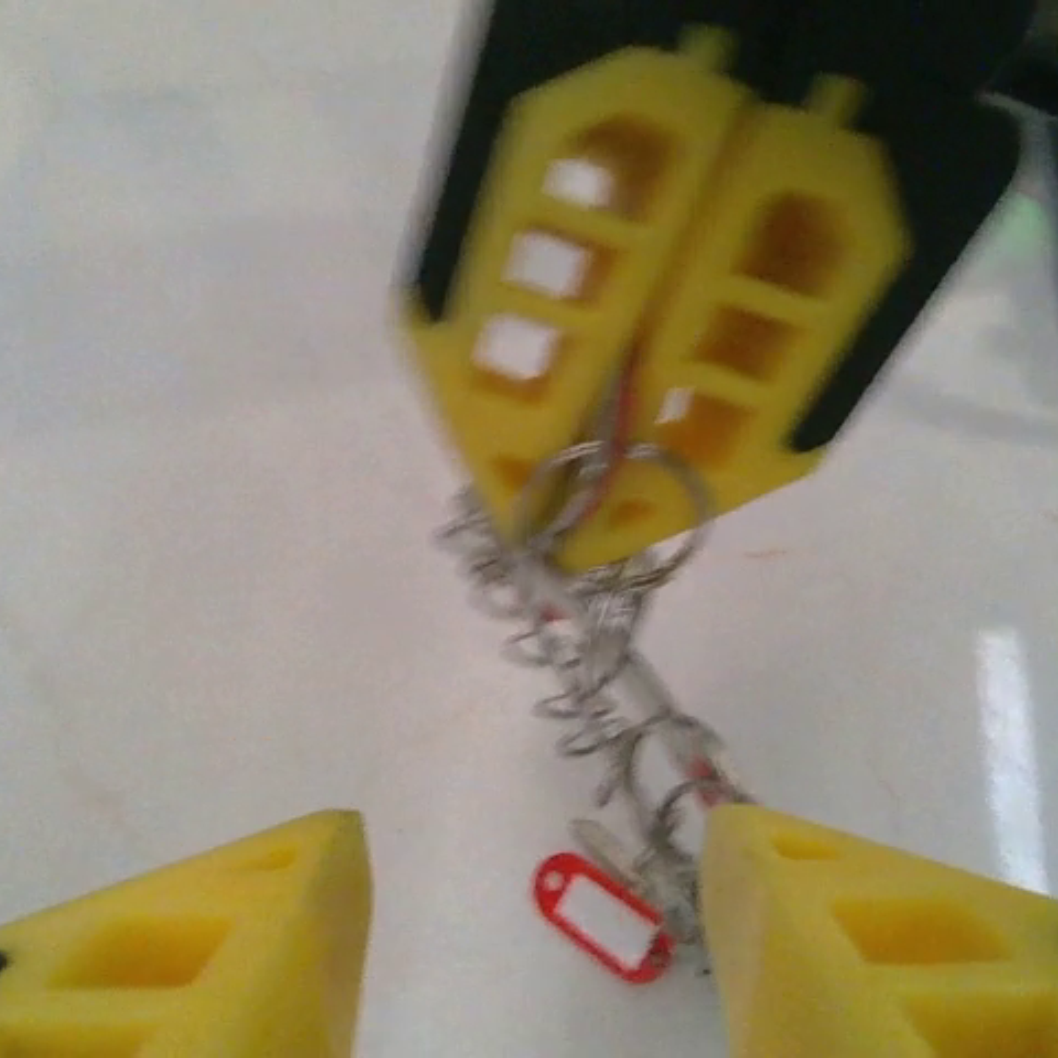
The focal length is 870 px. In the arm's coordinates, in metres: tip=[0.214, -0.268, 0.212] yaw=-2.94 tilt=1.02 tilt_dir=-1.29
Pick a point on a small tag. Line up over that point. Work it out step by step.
Small tag: pixel (605, 913)
Spot straight below the gripper: (624, 994)
Gap right in the image ~ -0.005 m
Gap up in the image ~ 0.022 m
Image right, in the arm's axes = (cos(yaw), sin(yaw)) = (cos(-2.94), sin(-2.94)) = (-0.980, -0.200)
Image up, in the arm's axes = (-sin(yaw), cos(yaw)) = (0.200, -0.980)
Move = gap right * image right + gap up * image up = -0.005 * (-0.980, -0.200) + 0.022 * (0.200, -0.980) = (0.009, -0.021) m
New position = tip + move = (0.214, -0.268) + (0.009, -0.021) = (0.223, -0.289) m
Length of the move = sqrt(0.009**2 + (-0.021)**2) = 0.023 m
Already lined up (within 0.02 m)? 0.023 >= 0.02, so no
